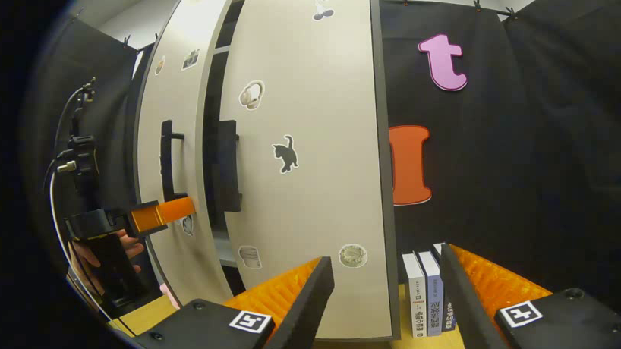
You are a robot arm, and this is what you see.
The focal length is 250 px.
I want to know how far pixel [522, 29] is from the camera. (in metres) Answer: 0.541 metres
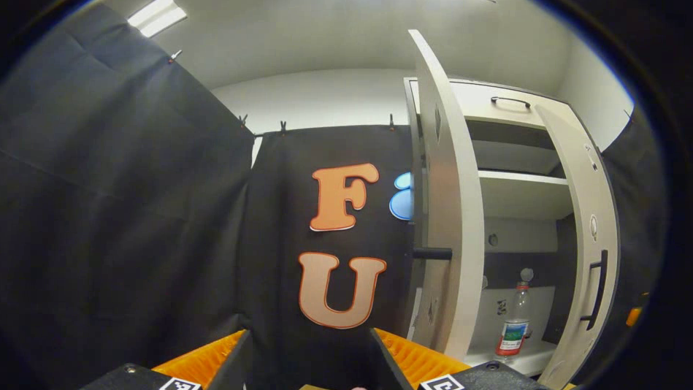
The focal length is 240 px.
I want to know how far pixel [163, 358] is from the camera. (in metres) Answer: 0.316 metres
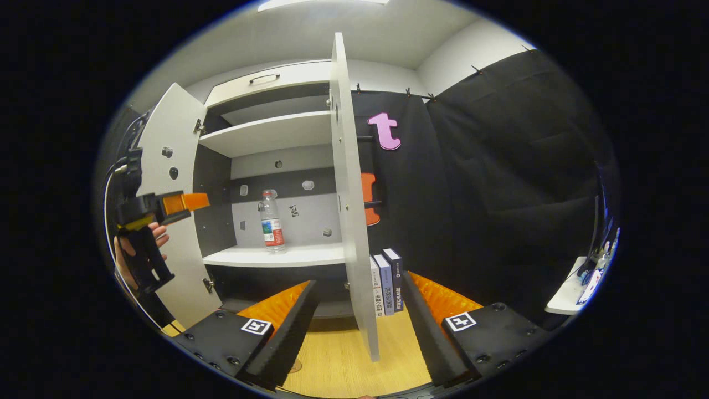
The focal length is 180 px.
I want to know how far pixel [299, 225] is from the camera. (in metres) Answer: 0.695 metres
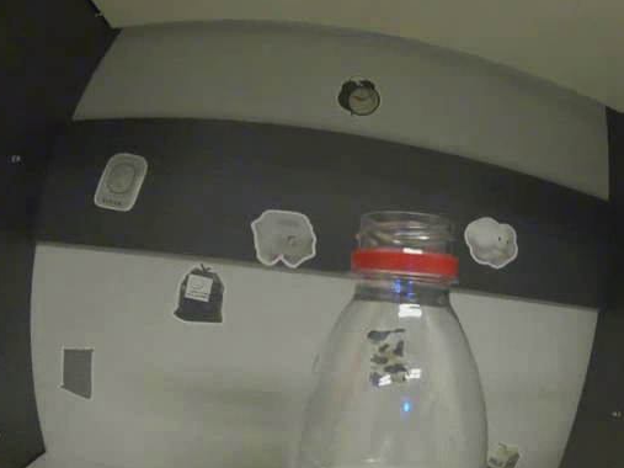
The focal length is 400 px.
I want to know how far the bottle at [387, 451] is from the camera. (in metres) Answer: 0.077 metres
